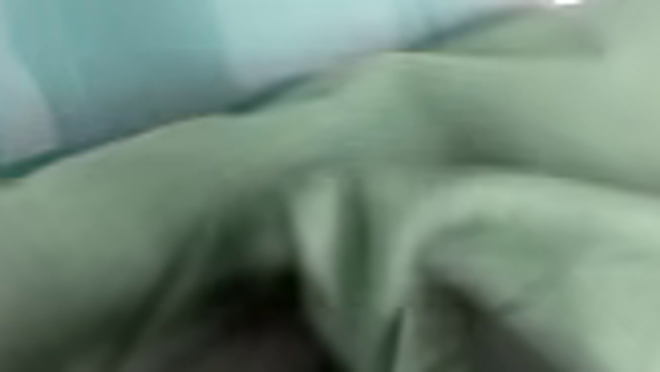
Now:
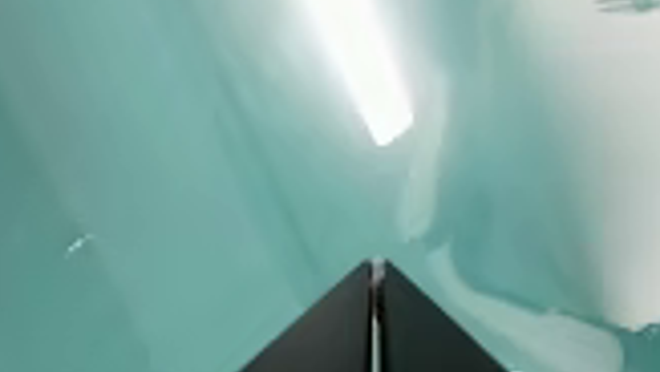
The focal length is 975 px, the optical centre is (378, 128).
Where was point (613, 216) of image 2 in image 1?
out of view
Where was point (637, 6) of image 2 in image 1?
out of view
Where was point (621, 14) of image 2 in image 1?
out of view
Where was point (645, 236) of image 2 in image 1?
out of view
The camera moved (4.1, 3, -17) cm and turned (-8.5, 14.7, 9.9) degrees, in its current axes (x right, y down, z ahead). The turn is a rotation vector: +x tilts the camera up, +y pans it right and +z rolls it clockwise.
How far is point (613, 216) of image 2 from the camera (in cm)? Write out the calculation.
Match in image 1: out of view, so can't triangulate
Estimated depth ≈ 59.2 cm
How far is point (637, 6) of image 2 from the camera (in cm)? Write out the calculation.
Match in image 1: out of view, so can't triangulate
Estimated depth ≈ 61.2 cm
